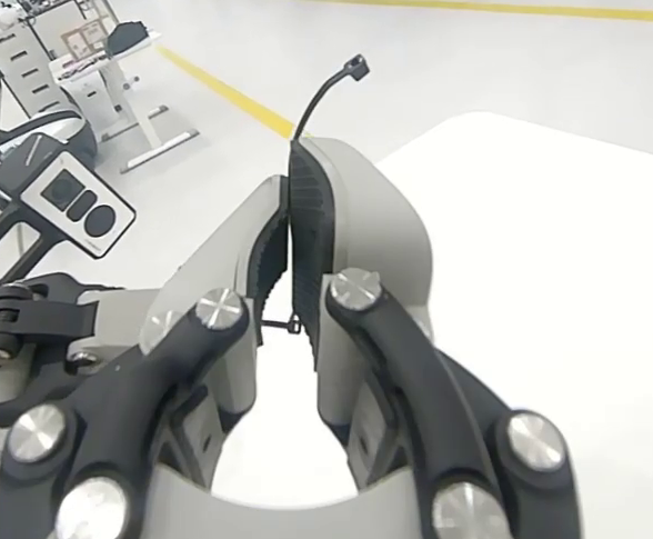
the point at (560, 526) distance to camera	7cm.
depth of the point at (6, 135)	260cm.
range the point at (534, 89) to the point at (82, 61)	227cm.
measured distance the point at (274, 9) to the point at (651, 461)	458cm.
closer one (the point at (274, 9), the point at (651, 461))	The point at (651, 461).
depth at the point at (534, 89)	201cm.
